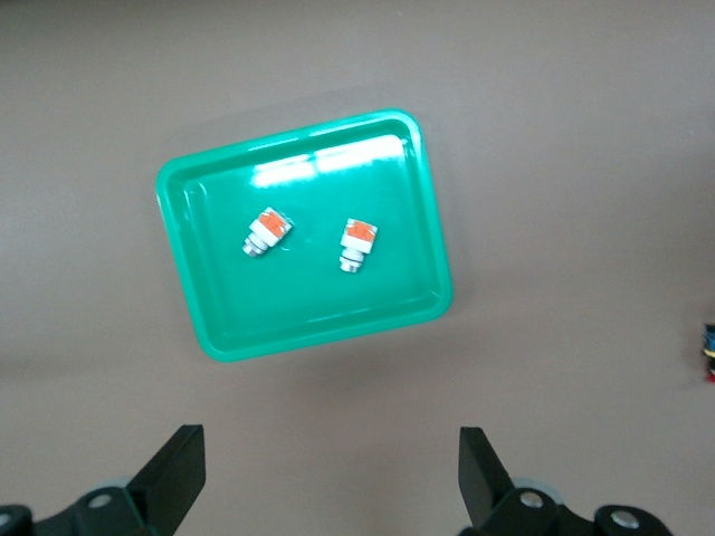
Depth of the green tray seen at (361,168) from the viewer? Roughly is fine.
About 22 inches.
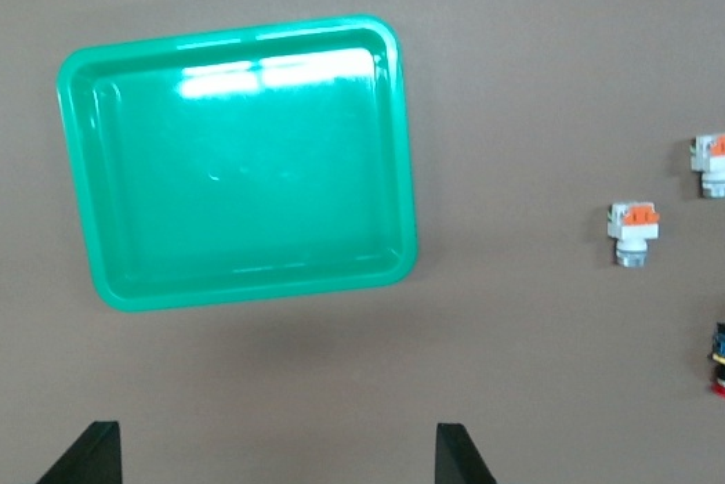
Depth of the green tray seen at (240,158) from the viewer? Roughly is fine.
About 22 inches.
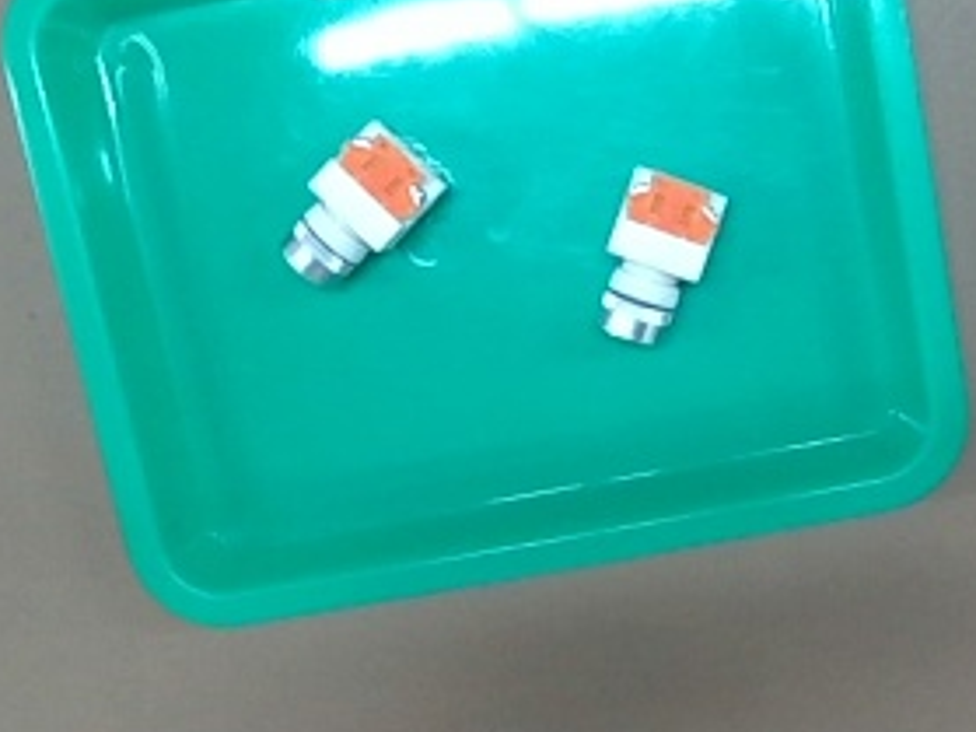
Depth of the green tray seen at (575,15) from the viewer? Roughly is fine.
About 21 inches.
